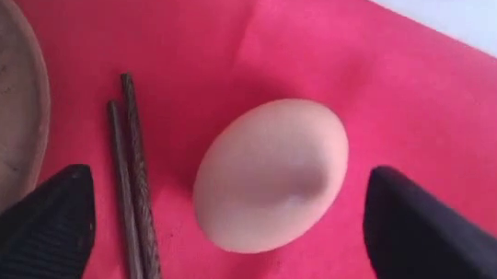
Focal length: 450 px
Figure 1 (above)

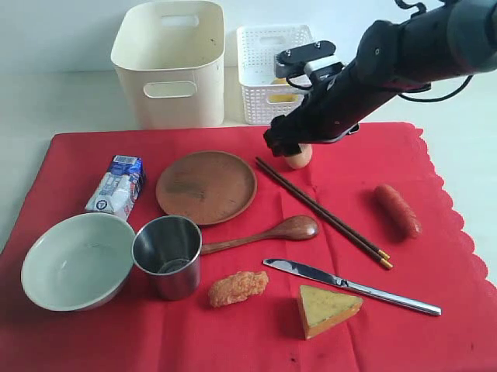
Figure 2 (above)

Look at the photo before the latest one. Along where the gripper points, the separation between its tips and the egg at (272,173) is 0.8 in.
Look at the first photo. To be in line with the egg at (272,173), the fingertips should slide 0.6 in right.
